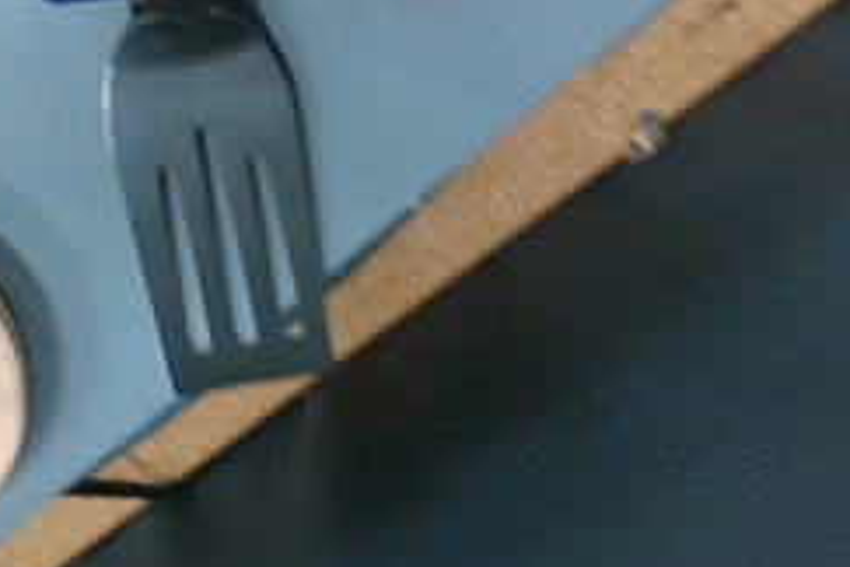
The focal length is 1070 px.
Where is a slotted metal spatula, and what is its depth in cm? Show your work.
Position in the image: (208, 138)
Edge pixels: (111, 129), (294, 97)
Size in the image = √((294 - 111)² + (129 - 97)²) = 186 px
Actual size ≈ 4.1 cm
Distance from the camera = focal length · actual size / size in the image = 1070 · 4.1 / 186 = 23.6 cm
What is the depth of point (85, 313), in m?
0.26
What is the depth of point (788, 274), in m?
0.39
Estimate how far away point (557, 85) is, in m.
0.24
